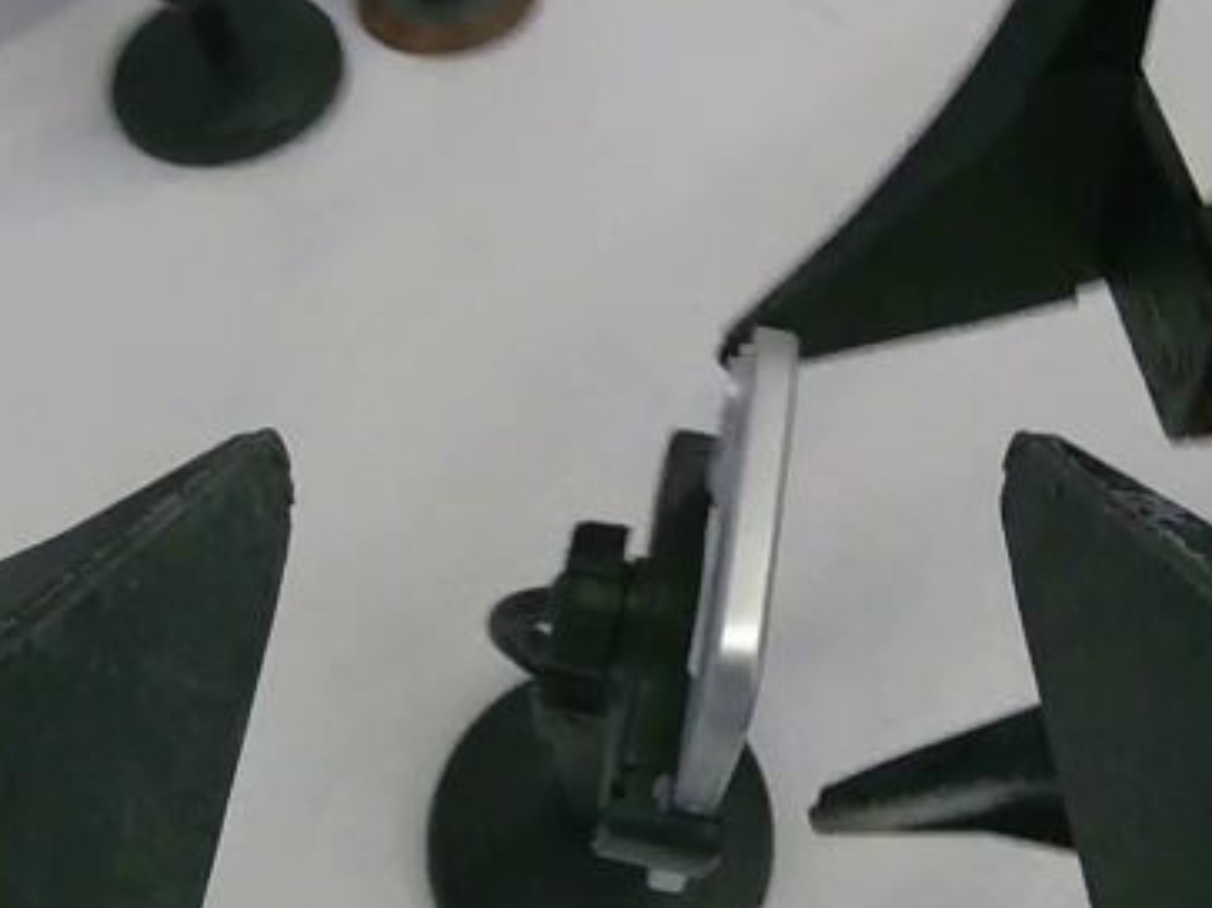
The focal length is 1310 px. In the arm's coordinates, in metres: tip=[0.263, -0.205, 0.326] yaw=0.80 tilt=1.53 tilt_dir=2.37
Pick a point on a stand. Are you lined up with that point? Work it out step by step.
Stand: at (595, 906)
Spot straight below the gripper: (649, 751)
Offset right in the picture ≈ -0.017 m
Offset up in the picture ≈ 0.018 m (as if seen from straight overhead; perspective puts the point's pixel below the landing spot)
Picture right, in the arm's axes = (cos(yaw), sin(yaw)) = (cos(0.80), sin(0.80)) = (0.697, 0.717)
Picture up, in the arm's axes = (-sin(yaw), cos(yaw)) = (-0.717, 0.697)
Move = offset right · picture right + offset up · picture up = -0.017 · (0.697, 0.717) + 0.018 · (-0.717, 0.697) = (-0.025, 0.000) m
Goal = tip + move = (0.263, -0.205) + (-0.025, 0.000) = (0.238, -0.205) m
Distance to move = √((-0.025)² + 0.000²) = 0.025 m
Lined up (within 0.02 m)? 0.025 ≥ 0.02, so no
